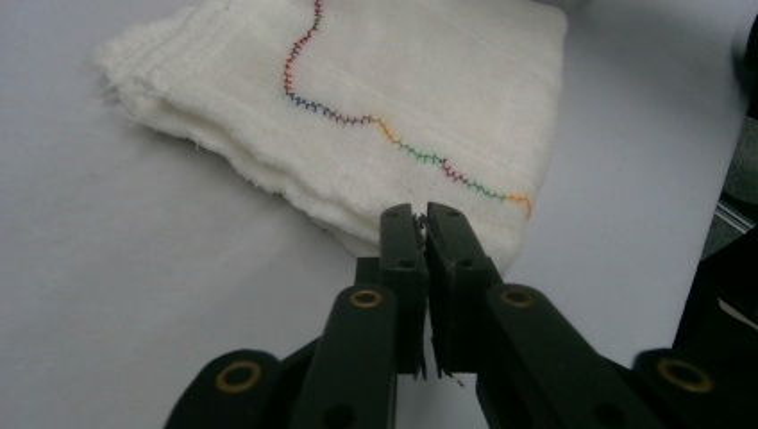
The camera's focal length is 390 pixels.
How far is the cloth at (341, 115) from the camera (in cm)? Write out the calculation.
True size ≈ 16.0 cm
Edges: (116, 90), (554, 139)
Size in the image = √((554 - 116)² + (139 - 90)²) = 441 px
Distance from the camera = focal length × true size / size in the image = 390 × 16.0 / 441 = 14.1 cm
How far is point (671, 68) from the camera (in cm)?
19.8
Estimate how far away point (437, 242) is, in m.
0.085
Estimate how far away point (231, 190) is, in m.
0.123
